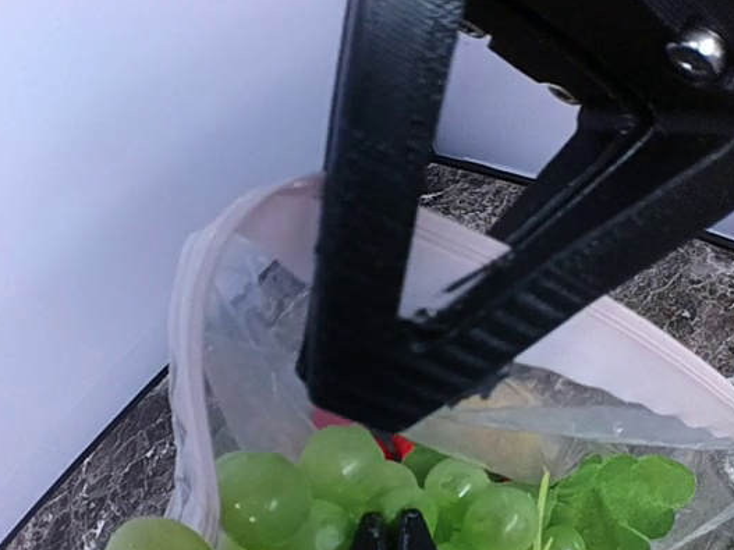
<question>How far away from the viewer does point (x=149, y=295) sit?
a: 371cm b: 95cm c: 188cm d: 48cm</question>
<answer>d: 48cm</answer>
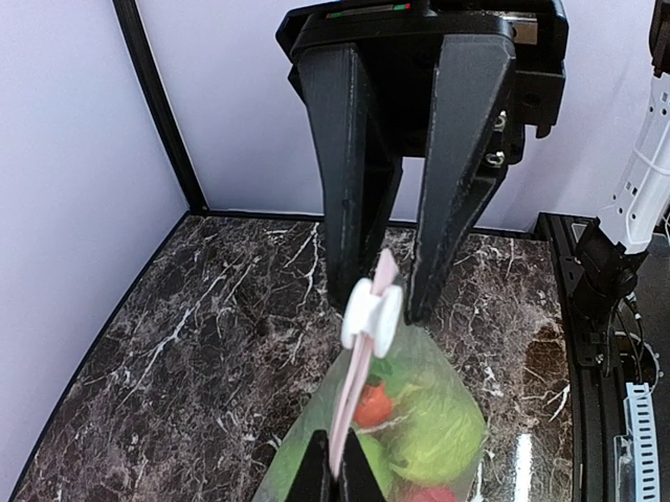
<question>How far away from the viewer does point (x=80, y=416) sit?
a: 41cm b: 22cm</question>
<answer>a: 41cm</answer>
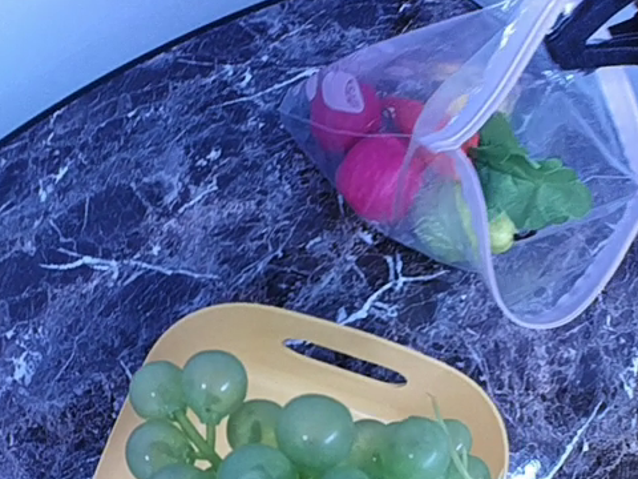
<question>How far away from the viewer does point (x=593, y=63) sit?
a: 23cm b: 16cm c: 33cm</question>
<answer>b: 16cm</answer>
